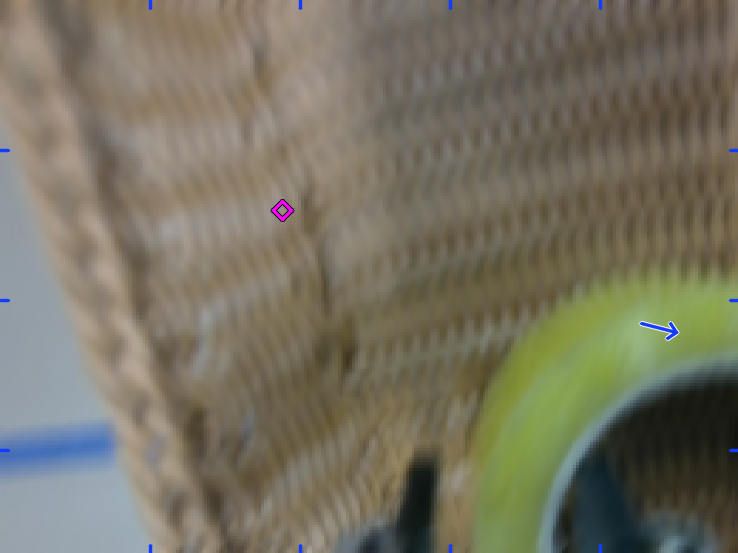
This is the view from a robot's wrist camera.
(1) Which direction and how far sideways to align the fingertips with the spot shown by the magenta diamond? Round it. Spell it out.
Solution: Left six centimetres
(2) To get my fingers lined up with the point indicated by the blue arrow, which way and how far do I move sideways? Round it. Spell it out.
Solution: Right three centimetres
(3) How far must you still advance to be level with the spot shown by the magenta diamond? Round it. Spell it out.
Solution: Four centimetres
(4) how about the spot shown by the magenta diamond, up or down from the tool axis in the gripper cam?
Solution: Up
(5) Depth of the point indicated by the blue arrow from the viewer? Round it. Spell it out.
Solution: Thirteen centimetres
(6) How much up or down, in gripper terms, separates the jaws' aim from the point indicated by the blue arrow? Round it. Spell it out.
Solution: Up four centimetres
